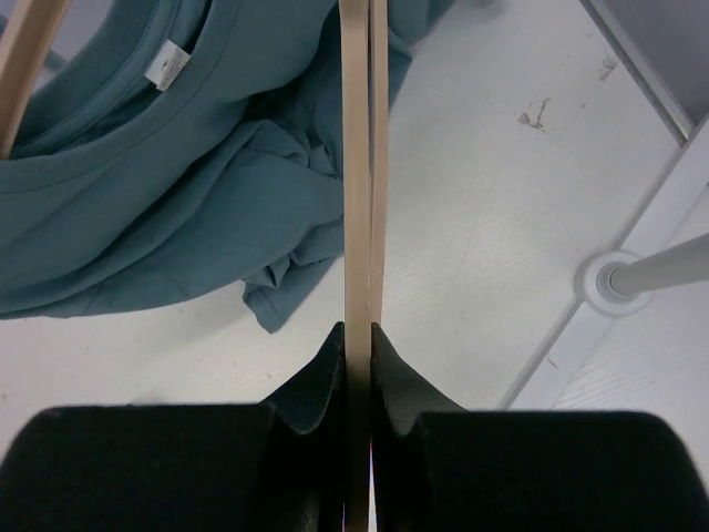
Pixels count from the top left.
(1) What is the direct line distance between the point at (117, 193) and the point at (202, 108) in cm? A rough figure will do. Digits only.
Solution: 8
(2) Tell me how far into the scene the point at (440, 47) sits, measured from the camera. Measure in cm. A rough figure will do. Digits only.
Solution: 46
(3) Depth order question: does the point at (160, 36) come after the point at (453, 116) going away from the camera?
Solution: No.
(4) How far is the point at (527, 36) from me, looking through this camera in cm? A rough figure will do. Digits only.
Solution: 44
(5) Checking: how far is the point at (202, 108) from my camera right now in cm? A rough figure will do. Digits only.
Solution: 29
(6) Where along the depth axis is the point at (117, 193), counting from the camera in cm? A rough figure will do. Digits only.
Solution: 28
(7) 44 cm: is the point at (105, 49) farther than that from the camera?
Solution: No.
